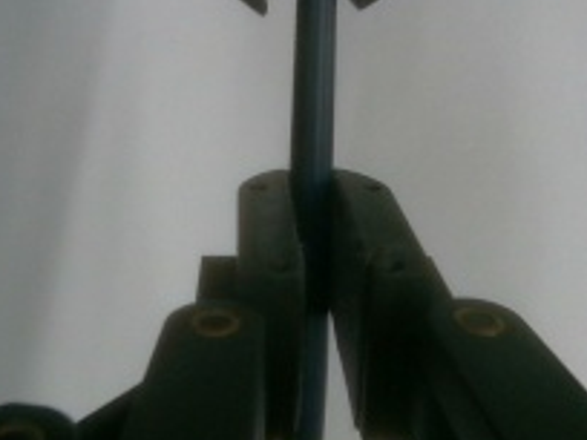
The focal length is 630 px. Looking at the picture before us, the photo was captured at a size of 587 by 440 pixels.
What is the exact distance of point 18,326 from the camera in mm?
179

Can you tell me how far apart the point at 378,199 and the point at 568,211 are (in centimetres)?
19.3

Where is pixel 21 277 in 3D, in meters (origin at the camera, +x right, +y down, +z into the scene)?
(-0.080, 0.017, 0.179)

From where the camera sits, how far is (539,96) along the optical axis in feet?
0.845

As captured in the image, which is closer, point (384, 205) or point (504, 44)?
point (384, 205)

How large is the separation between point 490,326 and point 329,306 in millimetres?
32

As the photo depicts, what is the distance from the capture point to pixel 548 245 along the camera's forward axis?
25.6 cm

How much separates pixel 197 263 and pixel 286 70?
7.3cm

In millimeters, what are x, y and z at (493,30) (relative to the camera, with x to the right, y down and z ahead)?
(79, -76, 250)

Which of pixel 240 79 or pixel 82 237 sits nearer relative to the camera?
pixel 82 237

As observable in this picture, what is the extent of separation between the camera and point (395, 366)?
0.077m

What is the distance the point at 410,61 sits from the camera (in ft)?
0.768

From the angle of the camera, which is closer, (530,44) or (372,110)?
(372,110)

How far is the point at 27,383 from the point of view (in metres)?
0.179

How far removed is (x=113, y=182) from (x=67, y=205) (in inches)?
0.61

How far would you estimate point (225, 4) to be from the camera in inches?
8.11

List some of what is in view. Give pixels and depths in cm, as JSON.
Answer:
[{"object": "thin blue rod", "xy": [312, 50], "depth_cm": 9.6}]

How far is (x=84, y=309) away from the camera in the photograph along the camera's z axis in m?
0.186
